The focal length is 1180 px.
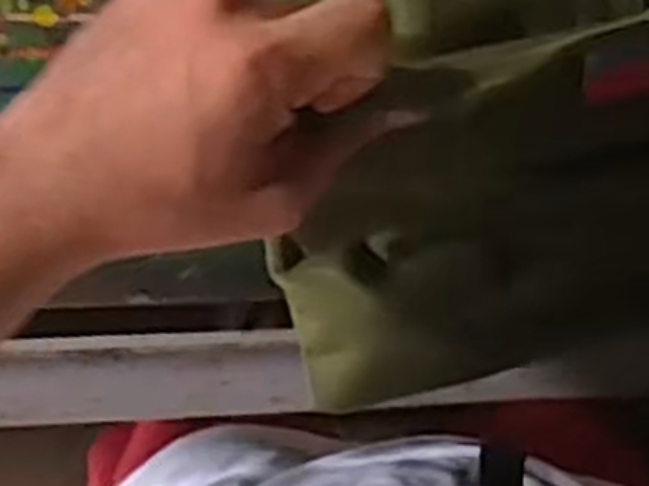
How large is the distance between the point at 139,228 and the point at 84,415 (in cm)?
22.1

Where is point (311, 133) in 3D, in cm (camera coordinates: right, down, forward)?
(-0.4, -3.6, 39.2)

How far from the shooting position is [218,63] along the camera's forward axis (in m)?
0.360

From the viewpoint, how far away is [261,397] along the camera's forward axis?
0.575 m

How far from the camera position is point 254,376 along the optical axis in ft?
1.882

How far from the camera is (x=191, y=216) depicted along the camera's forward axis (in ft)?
1.254

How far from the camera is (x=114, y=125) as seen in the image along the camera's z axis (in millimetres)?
369

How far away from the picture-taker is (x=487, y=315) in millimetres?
553

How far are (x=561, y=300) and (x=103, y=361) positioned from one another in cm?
22.0

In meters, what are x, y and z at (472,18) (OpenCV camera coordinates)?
(0.058, -0.088, 0.461)

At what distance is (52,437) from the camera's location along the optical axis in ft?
4.861

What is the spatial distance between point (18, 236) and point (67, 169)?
0.026 m

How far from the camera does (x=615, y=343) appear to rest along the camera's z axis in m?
0.570

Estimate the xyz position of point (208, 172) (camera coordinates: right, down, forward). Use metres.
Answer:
(-0.036, -0.022, 0.372)

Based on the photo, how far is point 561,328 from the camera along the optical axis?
561mm
